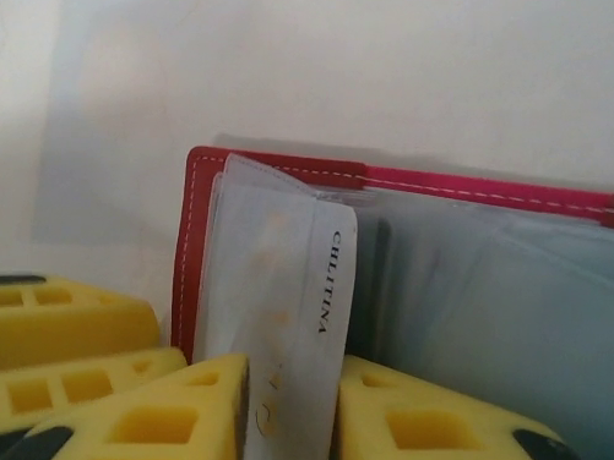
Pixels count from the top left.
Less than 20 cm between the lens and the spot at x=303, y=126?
Yes
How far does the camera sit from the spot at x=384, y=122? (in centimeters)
Around 10.4 cm
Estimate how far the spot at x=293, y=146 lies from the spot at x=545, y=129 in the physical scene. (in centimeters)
Around 5.9 cm
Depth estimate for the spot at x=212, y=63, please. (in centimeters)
Around 14.6 cm
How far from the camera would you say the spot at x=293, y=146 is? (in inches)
Around 4.8 in
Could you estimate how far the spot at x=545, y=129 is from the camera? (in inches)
Around 3.3 in
